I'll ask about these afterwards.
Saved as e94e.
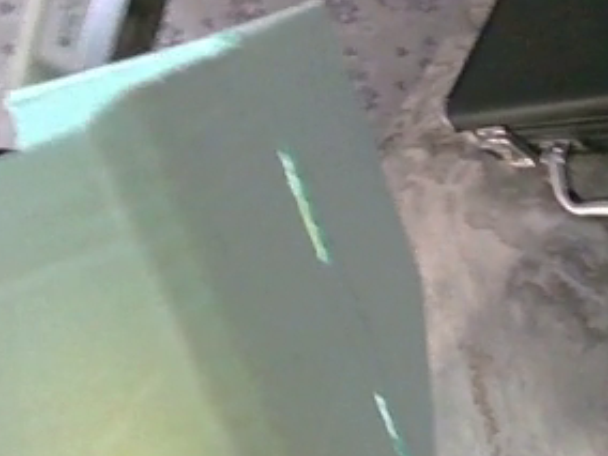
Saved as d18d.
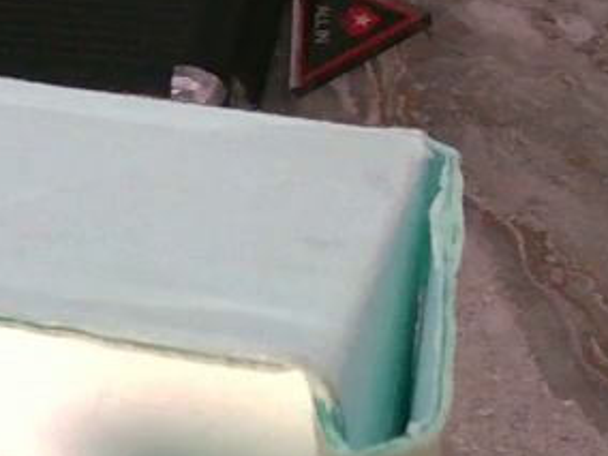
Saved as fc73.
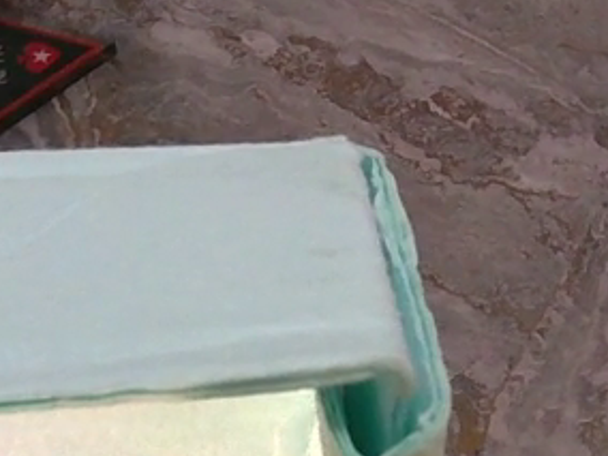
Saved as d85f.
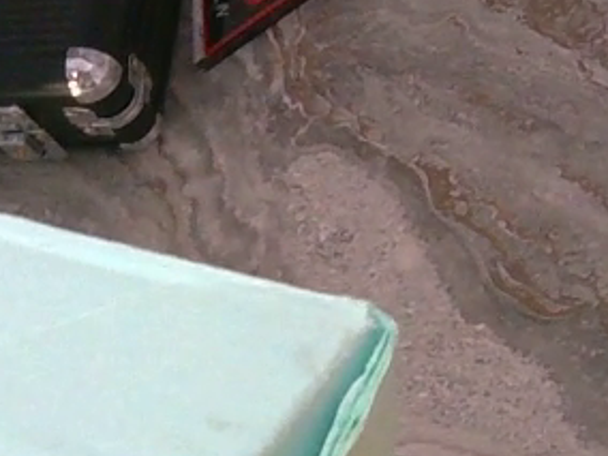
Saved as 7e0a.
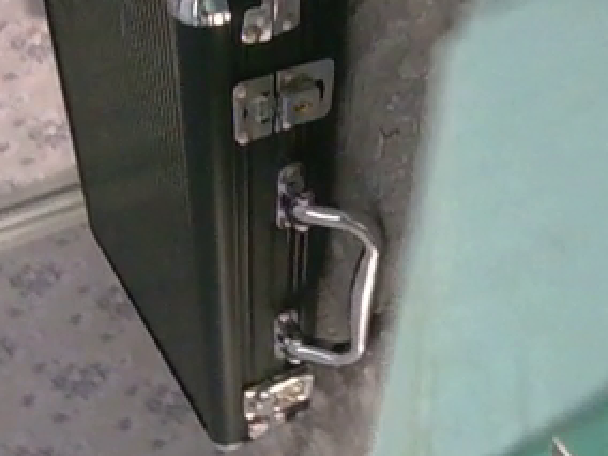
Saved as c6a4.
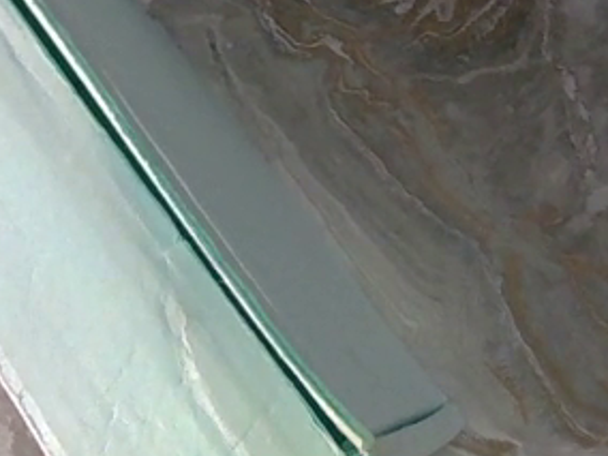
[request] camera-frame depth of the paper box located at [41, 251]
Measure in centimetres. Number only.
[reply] 13.3
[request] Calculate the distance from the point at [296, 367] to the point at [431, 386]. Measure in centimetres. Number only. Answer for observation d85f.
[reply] 23.6
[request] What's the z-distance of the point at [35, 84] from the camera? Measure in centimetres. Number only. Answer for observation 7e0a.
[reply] 73.8
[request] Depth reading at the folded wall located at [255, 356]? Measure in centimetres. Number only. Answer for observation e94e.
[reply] 11.1
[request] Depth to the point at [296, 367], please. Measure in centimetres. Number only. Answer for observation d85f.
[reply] 7.9
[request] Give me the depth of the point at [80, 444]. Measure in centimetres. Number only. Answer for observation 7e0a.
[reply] 73.8
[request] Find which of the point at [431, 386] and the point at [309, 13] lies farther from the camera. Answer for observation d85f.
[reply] point at [309, 13]
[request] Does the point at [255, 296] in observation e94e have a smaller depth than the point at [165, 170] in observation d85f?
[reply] yes
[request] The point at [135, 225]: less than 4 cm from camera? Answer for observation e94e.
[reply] no
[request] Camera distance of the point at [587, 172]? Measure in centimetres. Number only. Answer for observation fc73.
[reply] 35.8
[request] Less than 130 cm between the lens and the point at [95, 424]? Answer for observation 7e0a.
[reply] yes
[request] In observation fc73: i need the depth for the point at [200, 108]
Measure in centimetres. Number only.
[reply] 35.9
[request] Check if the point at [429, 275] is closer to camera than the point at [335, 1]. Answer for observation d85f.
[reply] yes
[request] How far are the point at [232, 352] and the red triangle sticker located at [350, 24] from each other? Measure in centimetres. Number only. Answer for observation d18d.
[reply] 32.6
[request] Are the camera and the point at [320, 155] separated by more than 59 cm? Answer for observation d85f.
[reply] no
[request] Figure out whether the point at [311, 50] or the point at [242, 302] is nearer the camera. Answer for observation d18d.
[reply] point at [242, 302]
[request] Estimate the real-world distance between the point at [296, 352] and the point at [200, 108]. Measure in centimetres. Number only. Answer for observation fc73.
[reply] 30.9
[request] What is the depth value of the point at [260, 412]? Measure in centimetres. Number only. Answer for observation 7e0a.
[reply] 44.5
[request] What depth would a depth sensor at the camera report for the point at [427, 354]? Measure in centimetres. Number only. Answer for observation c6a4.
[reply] 21.9
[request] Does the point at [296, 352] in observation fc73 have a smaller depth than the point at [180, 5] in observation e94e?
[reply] yes
